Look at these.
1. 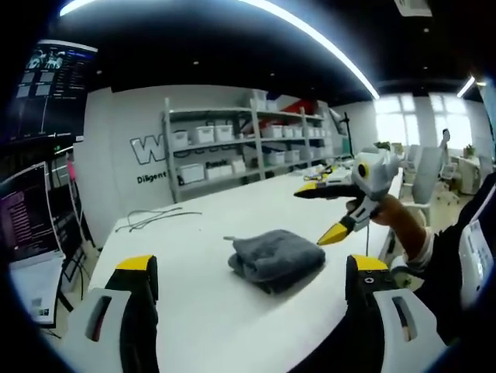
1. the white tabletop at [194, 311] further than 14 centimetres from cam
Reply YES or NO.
YES.
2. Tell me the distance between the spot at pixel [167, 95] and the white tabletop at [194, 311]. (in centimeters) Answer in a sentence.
They're about 322 centimetres apart.
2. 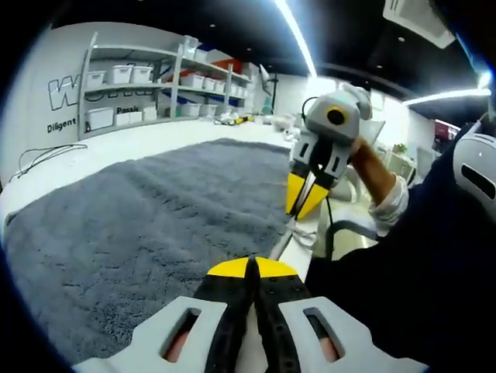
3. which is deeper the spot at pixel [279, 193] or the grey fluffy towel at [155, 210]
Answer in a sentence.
The spot at pixel [279, 193] is further away.
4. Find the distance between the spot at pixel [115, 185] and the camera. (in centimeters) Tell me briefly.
Roughly 18 centimetres.
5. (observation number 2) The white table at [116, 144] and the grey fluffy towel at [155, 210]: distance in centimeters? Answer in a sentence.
It comes to 51 centimetres.
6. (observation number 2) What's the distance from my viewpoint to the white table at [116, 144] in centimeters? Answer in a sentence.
I'd estimate 44 centimetres.
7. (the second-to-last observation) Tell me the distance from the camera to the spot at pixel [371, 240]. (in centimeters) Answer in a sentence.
The camera is 37 centimetres from the spot at pixel [371, 240].
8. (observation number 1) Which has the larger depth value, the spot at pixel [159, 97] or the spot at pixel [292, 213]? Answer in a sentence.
That would be the spot at pixel [159, 97].
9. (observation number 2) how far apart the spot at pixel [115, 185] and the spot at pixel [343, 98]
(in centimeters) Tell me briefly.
roughly 35 centimetres
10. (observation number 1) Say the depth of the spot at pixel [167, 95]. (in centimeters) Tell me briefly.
Estimated at 242 centimetres.
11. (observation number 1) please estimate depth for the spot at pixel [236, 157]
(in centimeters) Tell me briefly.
Around 322 centimetres.
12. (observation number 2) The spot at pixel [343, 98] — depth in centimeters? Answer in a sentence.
The camera is 17 centimetres from the spot at pixel [343, 98].
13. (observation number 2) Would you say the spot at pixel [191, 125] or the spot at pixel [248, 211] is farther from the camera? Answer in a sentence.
The spot at pixel [191, 125] sits farther back.
